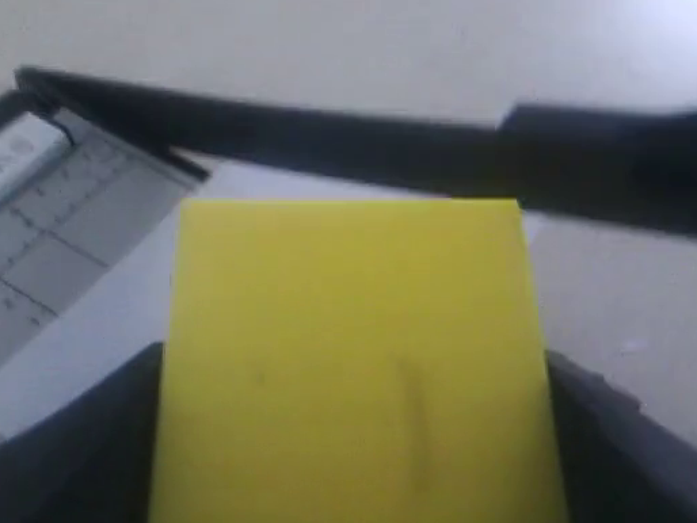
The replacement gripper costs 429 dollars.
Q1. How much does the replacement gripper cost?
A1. 429 dollars

Q2. Of the two, the point located at x=94, y=342 and pixel x=614, y=351, which is closest to the camera?
A2. point located at x=94, y=342

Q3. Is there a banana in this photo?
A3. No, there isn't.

Q4. Depth of the yellow cube located at x=354, y=389 from the viewer? Give it in cm. Number only.
A4. 10.3

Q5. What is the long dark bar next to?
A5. The long dark bar is next to the top edge of a yellow block-like object.

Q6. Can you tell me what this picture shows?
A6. It is a blurry close-up of a yellow block-like object in front of a pale surface, with a long dark bar crossing above it and a pale gridded item at the left.

